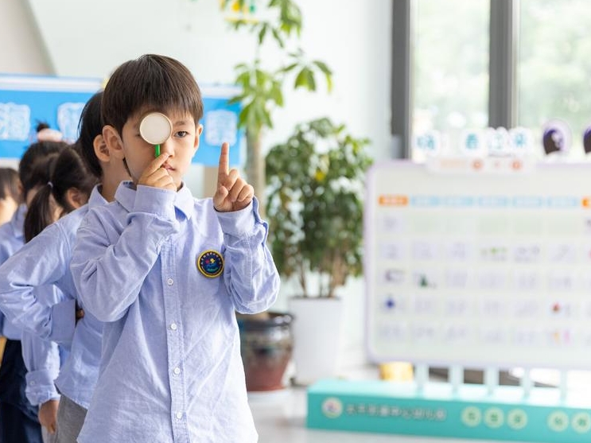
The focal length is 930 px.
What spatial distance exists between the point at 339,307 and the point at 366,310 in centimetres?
101

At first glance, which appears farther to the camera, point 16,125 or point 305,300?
point 305,300

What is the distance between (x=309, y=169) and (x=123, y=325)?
3.64 m

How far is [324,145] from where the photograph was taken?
5.65 metres

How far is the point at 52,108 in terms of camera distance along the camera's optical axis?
4188 mm

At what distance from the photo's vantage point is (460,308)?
3947mm

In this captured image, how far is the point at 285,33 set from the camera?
15.8 ft

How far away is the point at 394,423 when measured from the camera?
12.9 ft

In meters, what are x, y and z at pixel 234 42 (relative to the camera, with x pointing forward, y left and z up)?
(5.34, 0.35, 1.03)

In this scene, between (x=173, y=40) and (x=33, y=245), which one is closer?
(x=33, y=245)

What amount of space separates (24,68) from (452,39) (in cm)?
239

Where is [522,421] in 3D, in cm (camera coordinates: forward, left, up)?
(380, -92, -81)

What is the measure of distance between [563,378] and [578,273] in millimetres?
440

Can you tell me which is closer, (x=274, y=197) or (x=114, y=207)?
(x=114, y=207)

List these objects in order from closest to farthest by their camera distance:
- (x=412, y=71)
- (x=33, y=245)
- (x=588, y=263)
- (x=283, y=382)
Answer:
(x=33, y=245), (x=588, y=263), (x=283, y=382), (x=412, y=71)

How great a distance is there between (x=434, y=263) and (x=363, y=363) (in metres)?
1.84

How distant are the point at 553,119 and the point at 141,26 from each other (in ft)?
7.79

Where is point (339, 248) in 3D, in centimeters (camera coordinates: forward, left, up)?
(503, -24, -15)

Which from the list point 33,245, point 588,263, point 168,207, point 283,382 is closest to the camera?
point 168,207

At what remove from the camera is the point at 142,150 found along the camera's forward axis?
136cm

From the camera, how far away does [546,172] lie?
381 cm

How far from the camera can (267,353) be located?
463 cm

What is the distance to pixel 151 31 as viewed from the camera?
16.8ft
